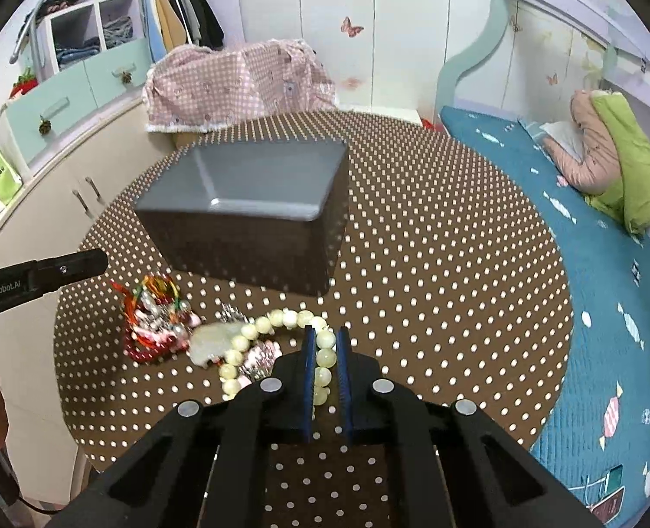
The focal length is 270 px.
Depth estimate for the surface at (477, 385), please. (in inches) Answer: About 5.2 inches.
Quick one: the surface at (397, 326) nearer the lens than the surface at (444, 93)? Reply YES or NO. Answer: YES.
Can you tell how far the surface at (231, 350) is from the camera? (in inches) Answer: About 5.8 inches.
Find the depth of the surface at (349, 405). (in inches) Answer: About 2.9 inches.
Can you see whether the surface at (109, 265) or the surface at (416, 102) is farther from the camera? Answer: The surface at (416, 102).
Could you tell me how far apart the surface at (444, 93) and the surface at (477, 385) really are? (in inches) Answer: About 62.9 inches.
